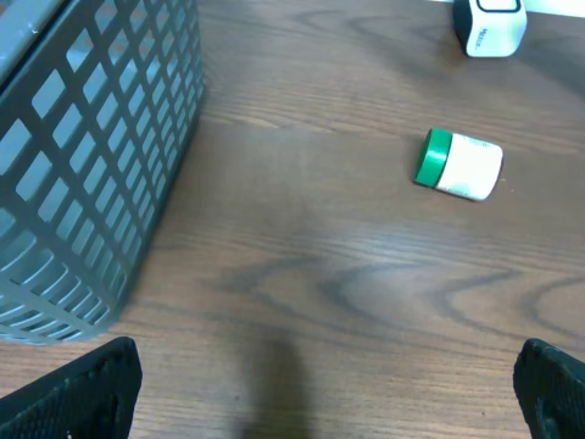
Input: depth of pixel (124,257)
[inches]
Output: 14.0 in
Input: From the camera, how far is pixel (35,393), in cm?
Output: 7.3 cm
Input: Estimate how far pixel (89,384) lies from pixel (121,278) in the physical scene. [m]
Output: 0.291 m
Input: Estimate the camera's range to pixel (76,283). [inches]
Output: 11.3 in
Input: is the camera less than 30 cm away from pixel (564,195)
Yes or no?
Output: no
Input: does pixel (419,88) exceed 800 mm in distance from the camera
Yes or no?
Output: no
